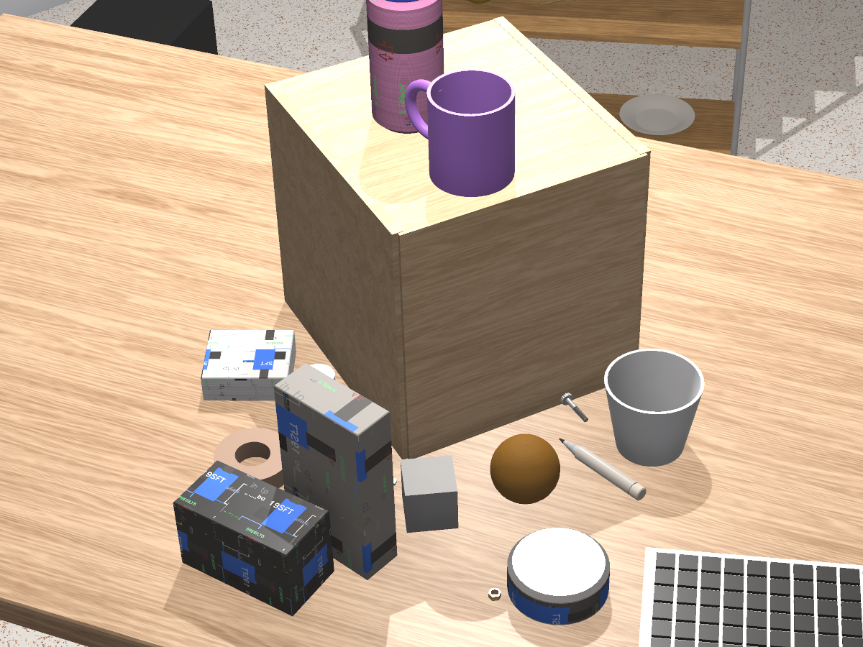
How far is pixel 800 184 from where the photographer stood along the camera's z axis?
6.612 ft

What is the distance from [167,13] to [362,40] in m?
0.654

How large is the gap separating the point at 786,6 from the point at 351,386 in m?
2.618

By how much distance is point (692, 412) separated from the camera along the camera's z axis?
164.6 cm

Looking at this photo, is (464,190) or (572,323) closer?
(464,190)

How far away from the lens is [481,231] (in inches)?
62.05

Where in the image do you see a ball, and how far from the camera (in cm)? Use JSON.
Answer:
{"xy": [525, 469], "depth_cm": 160.9}

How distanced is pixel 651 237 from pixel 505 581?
0.508 m

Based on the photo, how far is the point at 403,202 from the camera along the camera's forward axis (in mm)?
1571

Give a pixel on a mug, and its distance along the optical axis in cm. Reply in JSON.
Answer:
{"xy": [464, 139], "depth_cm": 153.9}

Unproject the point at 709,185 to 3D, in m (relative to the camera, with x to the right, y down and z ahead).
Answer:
(0.300, -0.148, 2.017)

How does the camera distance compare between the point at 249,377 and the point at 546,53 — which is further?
the point at 546,53

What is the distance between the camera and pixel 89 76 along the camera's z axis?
2.221m

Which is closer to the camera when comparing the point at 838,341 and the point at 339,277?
the point at 339,277

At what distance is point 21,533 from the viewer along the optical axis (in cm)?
163.7

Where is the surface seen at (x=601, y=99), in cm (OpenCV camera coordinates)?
(34.7, -45.8, 382.3)

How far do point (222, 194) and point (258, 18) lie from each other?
2.185 meters

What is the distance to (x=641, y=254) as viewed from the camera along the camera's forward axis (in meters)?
1.685

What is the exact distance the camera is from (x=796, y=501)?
5.395 feet
